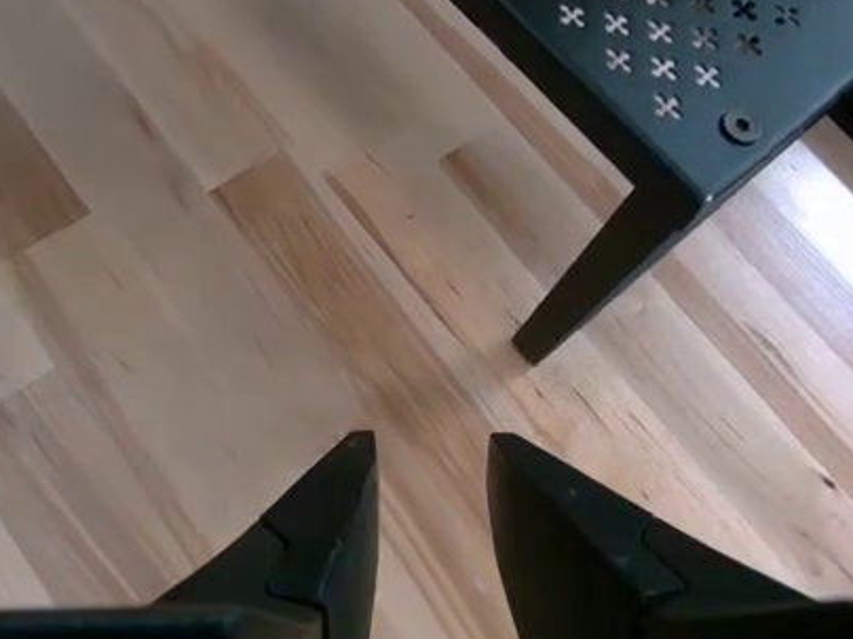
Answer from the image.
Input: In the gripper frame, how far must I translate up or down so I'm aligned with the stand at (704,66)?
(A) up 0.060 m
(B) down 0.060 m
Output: A
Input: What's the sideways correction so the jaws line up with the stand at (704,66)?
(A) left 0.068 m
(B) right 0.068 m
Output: B
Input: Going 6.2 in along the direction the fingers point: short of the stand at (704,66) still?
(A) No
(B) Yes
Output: A
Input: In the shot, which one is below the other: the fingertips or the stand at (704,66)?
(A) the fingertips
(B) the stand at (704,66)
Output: A
